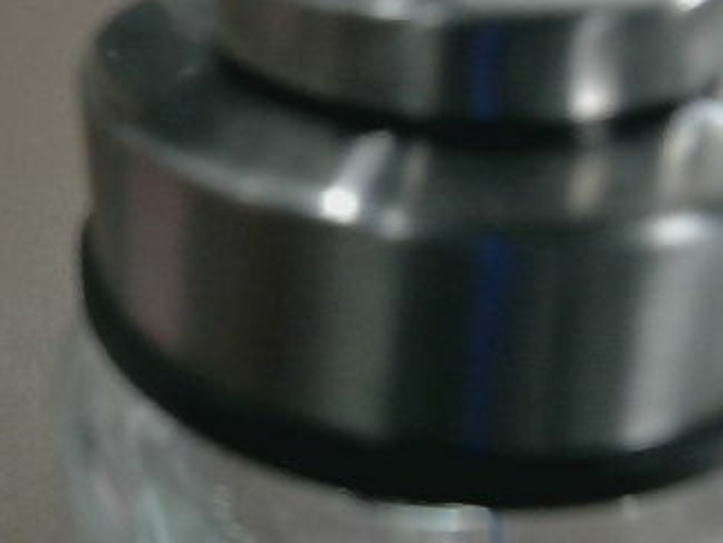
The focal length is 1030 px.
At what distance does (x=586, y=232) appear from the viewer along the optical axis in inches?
7.98

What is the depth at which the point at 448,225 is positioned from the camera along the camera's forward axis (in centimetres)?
19.2

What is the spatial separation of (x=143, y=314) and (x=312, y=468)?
0.051 metres

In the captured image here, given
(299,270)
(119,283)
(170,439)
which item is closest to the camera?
(299,270)

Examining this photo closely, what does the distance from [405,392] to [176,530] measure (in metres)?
0.082

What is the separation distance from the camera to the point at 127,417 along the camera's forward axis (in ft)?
0.915

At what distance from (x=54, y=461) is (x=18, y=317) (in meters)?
0.059

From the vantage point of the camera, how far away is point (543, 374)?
21.7 cm

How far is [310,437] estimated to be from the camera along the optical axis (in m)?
0.217

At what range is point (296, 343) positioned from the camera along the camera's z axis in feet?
0.678

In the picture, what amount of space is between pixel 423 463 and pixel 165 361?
0.061 m

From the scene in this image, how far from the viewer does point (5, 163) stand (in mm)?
422

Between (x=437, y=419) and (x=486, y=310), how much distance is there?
2.8cm

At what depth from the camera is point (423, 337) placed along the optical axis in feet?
0.660

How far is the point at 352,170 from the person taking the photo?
0.198 meters

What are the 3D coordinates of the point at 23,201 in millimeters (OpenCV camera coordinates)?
(-140, -29, 418)

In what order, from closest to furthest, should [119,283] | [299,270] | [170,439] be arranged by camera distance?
[299,270] → [119,283] → [170,439]

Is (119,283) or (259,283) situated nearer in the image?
(259,283)

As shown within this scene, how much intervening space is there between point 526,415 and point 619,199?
0.161ft

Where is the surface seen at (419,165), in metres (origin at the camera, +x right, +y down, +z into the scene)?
(0.011, -0.021, 0.201)

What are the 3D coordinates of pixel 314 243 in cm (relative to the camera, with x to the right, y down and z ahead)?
(-0.9, -0.5, 19.4)

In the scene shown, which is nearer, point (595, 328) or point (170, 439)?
point (595, 328)

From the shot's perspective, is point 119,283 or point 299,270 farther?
point 119,283
